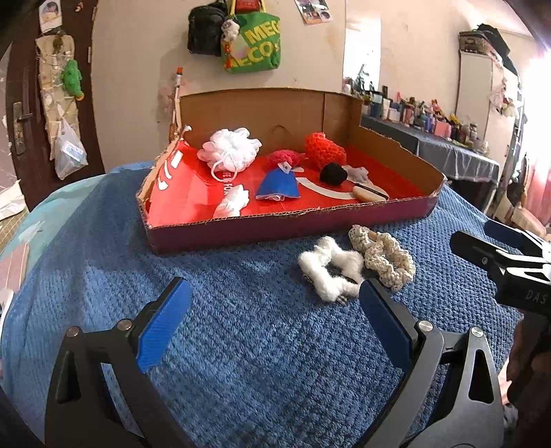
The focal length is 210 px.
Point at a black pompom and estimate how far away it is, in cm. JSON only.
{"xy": [333, 174], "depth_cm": 29.8}
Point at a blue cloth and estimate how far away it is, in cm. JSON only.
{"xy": [261, 364], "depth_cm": 11.2}
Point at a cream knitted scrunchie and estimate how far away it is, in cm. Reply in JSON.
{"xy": [391, 270], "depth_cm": 15.9}
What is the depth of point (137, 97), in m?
0.987
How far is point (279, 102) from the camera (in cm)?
36.0
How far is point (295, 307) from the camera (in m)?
0.151
